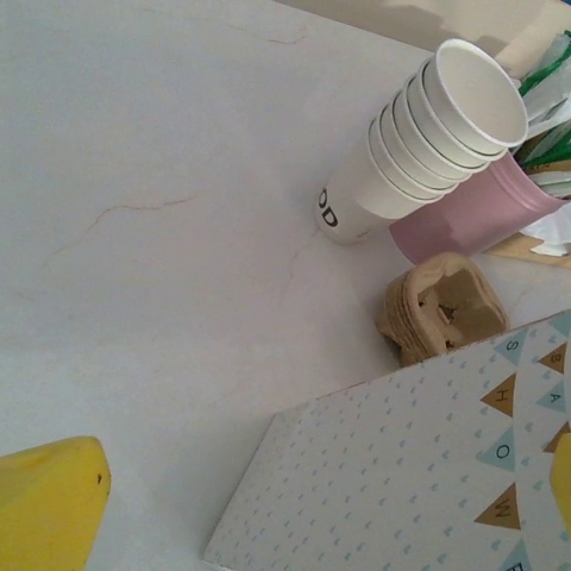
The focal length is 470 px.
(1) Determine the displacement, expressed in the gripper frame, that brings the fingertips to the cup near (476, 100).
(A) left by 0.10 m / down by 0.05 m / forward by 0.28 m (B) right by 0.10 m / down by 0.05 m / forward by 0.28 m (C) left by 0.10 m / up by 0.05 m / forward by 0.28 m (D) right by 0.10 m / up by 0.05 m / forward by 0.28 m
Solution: D
